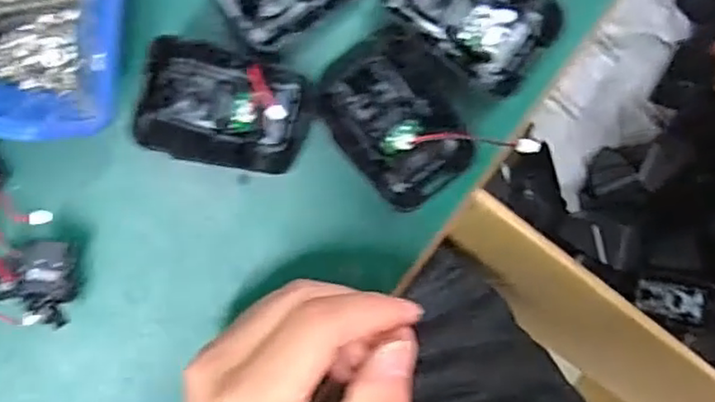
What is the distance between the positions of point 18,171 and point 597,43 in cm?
56.1

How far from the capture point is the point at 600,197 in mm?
645

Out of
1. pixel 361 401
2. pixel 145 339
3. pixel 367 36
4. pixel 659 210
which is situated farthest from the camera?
pixel 659 210

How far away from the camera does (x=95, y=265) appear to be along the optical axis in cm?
28.5

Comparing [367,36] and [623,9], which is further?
[623,9]

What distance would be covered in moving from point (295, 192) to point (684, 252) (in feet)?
1.527

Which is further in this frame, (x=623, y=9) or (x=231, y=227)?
(x=623, y=9)

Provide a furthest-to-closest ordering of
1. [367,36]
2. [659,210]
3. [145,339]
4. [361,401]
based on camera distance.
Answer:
[659,210]
[145,339]
[367,36]
[361,401]

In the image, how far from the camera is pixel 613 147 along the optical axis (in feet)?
2.223

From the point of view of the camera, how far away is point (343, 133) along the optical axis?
274 millimetres

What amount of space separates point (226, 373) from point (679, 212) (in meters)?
0.525

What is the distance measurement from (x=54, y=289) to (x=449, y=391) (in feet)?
0.768

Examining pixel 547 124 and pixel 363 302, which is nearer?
pixel 363 302

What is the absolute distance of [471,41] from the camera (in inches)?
10.47

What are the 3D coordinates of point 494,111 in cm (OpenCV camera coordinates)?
(5.7, -3.8, 28.4)

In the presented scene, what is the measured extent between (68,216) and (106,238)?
1.9 cm

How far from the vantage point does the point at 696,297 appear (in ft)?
2.106

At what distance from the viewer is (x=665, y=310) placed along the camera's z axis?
65.5 centimetres

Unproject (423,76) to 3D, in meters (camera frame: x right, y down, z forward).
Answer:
(0.027, -0.052, 0.274)

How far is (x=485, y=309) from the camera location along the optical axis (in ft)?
1.540

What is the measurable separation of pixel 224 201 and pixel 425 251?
0.092m

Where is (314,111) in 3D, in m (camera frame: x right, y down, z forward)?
(-0.019, -0.038, 0.274)

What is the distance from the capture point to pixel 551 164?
2.199 feet
